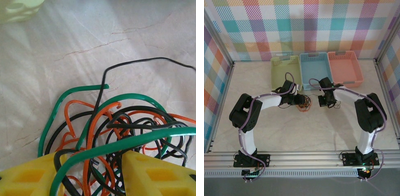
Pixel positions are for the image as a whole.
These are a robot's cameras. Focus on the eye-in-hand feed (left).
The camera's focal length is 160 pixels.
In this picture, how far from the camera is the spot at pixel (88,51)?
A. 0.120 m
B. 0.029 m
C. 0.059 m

A.

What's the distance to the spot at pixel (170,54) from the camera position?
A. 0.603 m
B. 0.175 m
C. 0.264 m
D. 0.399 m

B.

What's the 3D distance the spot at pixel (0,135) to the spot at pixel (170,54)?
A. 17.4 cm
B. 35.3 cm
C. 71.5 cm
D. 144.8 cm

A.

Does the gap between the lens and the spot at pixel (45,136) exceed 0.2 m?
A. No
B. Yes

A.

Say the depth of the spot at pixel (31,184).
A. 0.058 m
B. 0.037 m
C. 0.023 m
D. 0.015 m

A.

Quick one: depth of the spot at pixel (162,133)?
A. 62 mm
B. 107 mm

A.

